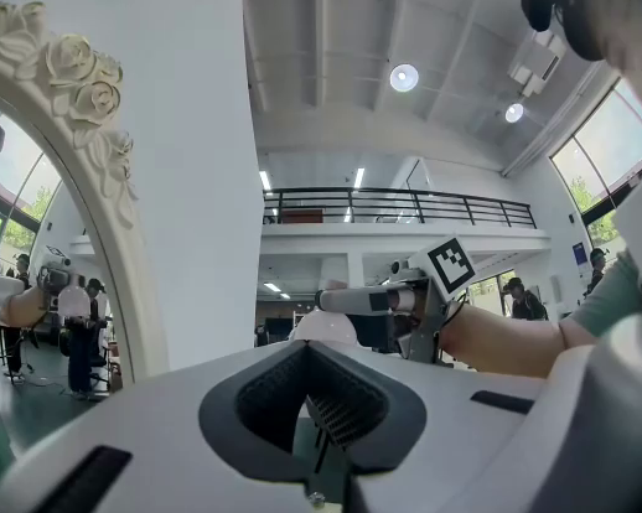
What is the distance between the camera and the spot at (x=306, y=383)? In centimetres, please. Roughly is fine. It's roughly 10 cm from the lens.
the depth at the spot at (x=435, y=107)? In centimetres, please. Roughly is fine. Roughly 348 cm from the viewpoint.
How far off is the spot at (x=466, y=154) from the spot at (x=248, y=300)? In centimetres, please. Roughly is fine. Estimated: 600 cm.
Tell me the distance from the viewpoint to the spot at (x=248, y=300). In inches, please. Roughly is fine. About 28 in from the camera.
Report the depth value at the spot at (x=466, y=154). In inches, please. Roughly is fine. I'd say 154 in.
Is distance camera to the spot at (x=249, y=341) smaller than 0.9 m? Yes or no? yes
